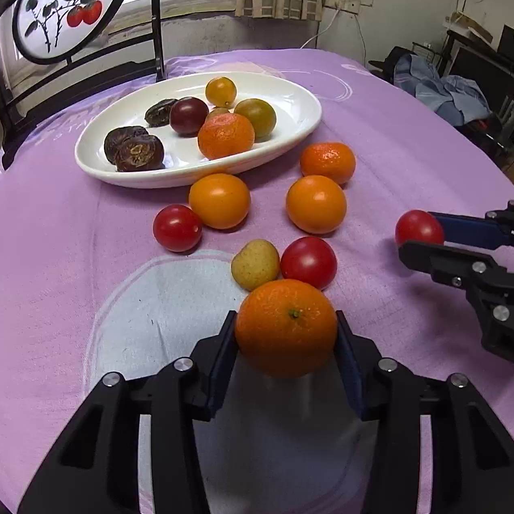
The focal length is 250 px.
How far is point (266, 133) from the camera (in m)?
0.202
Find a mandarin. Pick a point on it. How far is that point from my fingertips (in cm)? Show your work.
Where the fingertips would meet: at (284, 321), depth ≈ 13.1 cm
Mandarin: at (286, 328), depth ≈ 9.3 cm
Forward = object depth − fingertip depth = 9.3 − 13.1 = -3.8 cm
Right of the fingertips ≈ 0.1 cm
Down from the fingertips ≈ -0.7 cm
Total distance = √(forward² + right² + down²) = √((-3.8)² + 0.1² + (-0.7)²) = 3.9 cm
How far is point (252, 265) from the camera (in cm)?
12.4
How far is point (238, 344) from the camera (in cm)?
10.2
